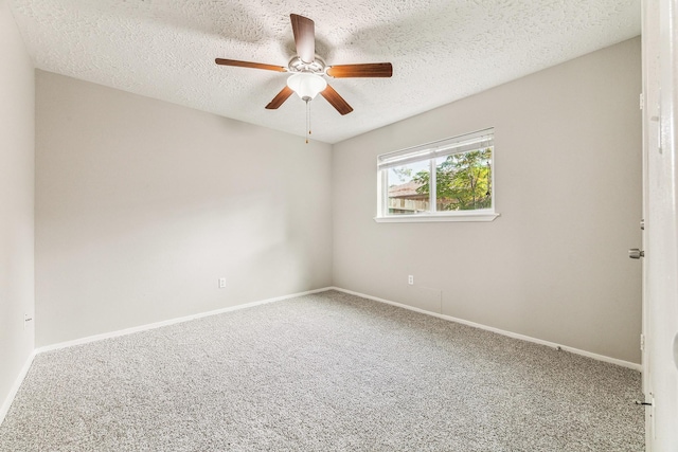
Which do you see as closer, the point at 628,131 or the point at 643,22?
the point at 643,22

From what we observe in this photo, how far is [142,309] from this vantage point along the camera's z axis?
2.79m

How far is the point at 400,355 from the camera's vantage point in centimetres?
221

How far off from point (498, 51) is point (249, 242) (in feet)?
10.2

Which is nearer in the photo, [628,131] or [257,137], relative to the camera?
[628,131]

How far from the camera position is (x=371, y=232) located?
12.6 feet

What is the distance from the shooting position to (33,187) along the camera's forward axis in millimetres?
2258

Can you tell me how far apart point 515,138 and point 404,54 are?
1.24m

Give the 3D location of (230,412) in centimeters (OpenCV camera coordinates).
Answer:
(-59, 102, 155)

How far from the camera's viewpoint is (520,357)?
2.14m

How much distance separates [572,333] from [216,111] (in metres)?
3.96

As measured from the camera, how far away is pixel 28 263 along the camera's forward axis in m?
2.12

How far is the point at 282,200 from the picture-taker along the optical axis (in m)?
3.87

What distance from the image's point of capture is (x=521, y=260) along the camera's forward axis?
2.46 metres

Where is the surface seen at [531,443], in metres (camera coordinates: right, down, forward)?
(0.89, 1.01, 1.33)

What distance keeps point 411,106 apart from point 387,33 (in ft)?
3.97

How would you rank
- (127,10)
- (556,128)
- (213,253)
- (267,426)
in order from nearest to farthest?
(267,426) < (127,10) < (556,128) < (213,253)

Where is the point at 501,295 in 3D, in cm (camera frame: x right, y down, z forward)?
(148, 63, 259)

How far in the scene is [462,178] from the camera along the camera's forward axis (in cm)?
301

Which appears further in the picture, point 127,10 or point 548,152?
point 548,152

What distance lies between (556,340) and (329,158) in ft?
11.4

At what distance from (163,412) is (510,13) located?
3.05 m

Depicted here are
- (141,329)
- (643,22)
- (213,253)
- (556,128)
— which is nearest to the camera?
(643,22)
